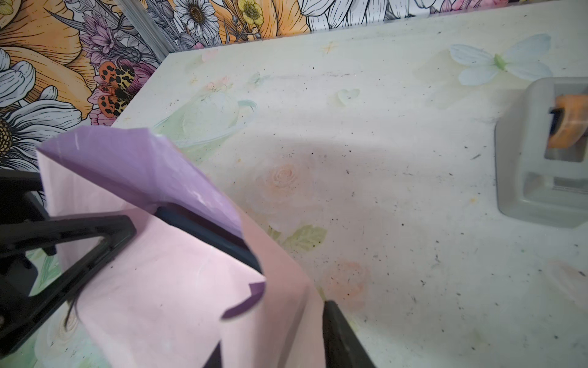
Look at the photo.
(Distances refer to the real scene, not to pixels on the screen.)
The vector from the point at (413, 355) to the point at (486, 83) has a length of 31 centimetres.
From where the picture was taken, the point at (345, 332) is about 7 centimetres away.
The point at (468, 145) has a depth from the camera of 23 centimetres.
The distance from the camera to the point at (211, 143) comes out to 38 centimetres.
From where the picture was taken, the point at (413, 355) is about 17 centimetres away.
